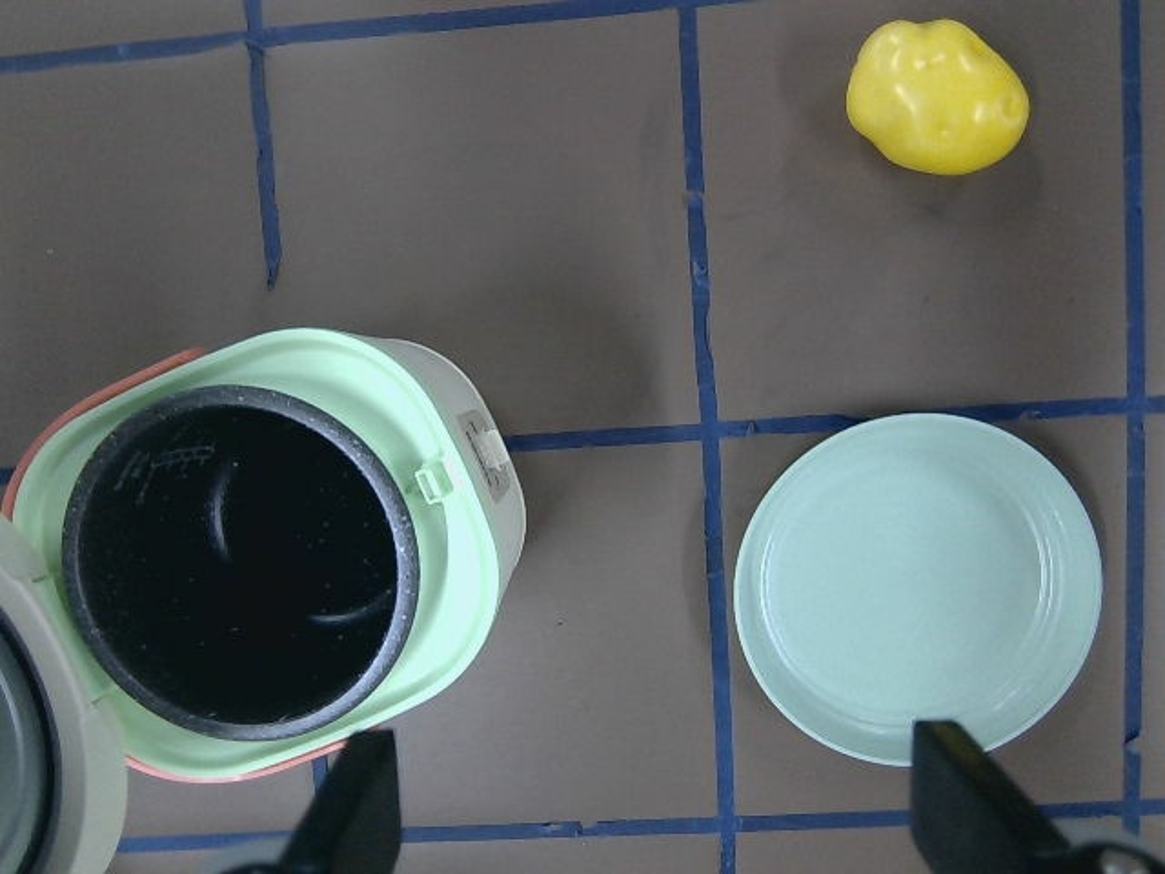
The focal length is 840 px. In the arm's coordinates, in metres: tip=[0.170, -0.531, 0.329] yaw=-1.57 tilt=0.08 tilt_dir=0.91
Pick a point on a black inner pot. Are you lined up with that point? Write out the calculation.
Black inner pot: pixel (241, 550)
Spot straight below the gripper: (644, 510)
Gap right in the image ≈ -0.206 m
Gap up in the image ≈ -0.010 m
Image right, in the arm's axes = (cos(yaw), sin(yaw)) = (cos(-1.57), sin(-1.57)) = (0.001, -1.000)
Image up, in the arm's axes = (-sin(yaw), cos(yaw)) = (1.000, 0.001)
Move = gap right × image right + gap up × image up = -0.206 × (0.001, -1.000) + (-0.010) × (1.000, 0.001) = (-0.010, 0.206) m
New position = tip + move = (0.170, -0.531) + (-0.010, 0.206) = (0.160, -0.325) m
Length of the move = √((-0.010)² + 0.206²) = 0.206 m
Lined up (within 0.02 m)? 0.206 ≥ 0.02, so no
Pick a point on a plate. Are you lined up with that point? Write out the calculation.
Plate: pixel (920, 563)
Spot straight below the gripper: (644, 510)
Gap right in the image ≈ 0.157 m
Gap up in the image ≈ -0.030 m
Image right, in the arm's axes = (cos(yaw), sin(yaw)) = (cos(-1.57), sin(-1.57)) = (0.001, -1.000)
Image up, in the arm's axes = (-sin(yaw), cos(yaw)) = (1.000, 0.001)
Move = gap right × image right + gap up × image up = 0.157 × (0.001, -1.000) + (-0.030) × (1.000, 0.001) = (-0.030, -0.157) m
New position = tip + move = (0.170, -0.531) + (-0.030, -0.157) = (0.140, -0.688) m
Length of the move = √((-0.030)² + (-0.157)²) = 0.160 m
Lined up (within 0.02 m)? 0.160 ≥ 0.02, so no
